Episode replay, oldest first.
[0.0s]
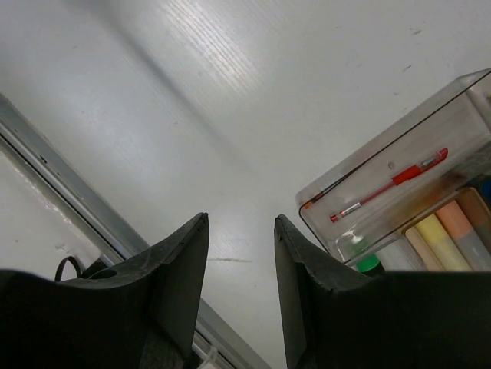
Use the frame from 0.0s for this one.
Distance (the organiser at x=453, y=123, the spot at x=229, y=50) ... 26.2 cm
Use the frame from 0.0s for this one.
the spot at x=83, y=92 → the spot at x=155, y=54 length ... 10.0 cm
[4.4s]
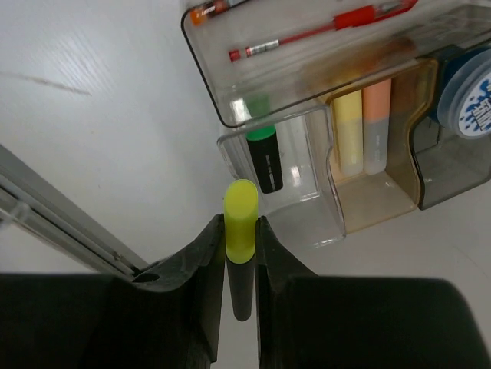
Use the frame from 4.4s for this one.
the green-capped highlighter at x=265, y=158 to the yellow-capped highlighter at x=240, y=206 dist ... 14.8 cm
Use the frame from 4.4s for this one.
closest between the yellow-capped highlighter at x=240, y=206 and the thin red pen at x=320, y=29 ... the yellow-capped highlighter
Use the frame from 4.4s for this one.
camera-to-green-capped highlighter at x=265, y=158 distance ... 27.9 cm
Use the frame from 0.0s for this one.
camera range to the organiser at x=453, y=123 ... 33.2 cm
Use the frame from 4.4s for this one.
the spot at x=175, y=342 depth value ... 5.9 cm
